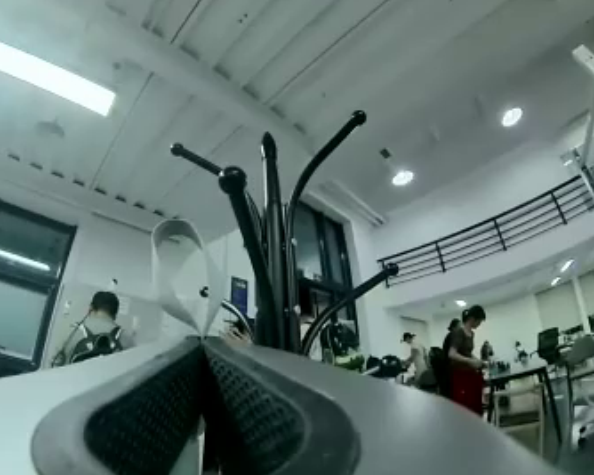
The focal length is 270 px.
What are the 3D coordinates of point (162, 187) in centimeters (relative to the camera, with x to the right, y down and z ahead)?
(-126.0, -46.9, 230.7)

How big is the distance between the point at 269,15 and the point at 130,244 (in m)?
2.50

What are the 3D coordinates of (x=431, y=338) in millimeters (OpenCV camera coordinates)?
(3157, 2308, 6255)

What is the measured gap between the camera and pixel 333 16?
1205 mm

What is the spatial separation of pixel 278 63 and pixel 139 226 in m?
2.18

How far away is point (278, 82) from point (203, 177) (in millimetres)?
1101

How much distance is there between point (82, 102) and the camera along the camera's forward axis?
97.2cm

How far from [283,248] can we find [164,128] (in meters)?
1.80

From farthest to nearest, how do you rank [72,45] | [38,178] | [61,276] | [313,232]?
[313,232] → [61,276] → [38,178] → [72,45]

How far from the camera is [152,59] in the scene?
1047 mm

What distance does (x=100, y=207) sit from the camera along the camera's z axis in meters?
2.24

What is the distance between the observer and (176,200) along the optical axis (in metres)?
2.51

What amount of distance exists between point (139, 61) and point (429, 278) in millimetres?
6434

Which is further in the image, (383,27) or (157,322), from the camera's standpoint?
(157,322)

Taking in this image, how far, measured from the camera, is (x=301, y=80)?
60.86 inches

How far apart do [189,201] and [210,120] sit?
3.633ft

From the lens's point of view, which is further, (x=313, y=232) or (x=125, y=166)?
(x=313, y=232)

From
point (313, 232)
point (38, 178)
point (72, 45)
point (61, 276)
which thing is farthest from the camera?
point (313, 232)

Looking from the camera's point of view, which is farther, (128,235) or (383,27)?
(128,235)

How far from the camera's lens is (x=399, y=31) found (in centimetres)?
132.1

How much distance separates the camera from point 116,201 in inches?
93.71

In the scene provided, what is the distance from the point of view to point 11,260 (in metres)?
1.67

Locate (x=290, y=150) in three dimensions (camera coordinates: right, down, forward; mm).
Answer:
(-25, -610, 1871)
